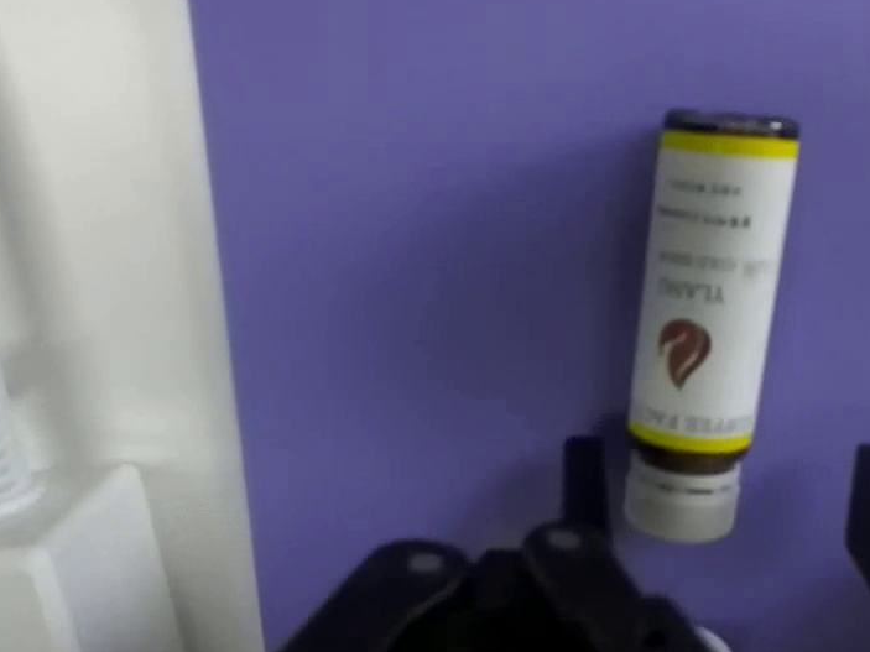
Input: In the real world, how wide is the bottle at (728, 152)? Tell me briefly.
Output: In reality, the bottle at (728, 152) is 0.024 m wide.
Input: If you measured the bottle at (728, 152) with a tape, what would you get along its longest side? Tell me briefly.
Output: Measured along its longest side, the bottle at (728, 152) is about 0.080 m.
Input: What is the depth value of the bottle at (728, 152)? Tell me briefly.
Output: The estimated depth of the bottle at (728, 152) from the camera is 0.155 m.
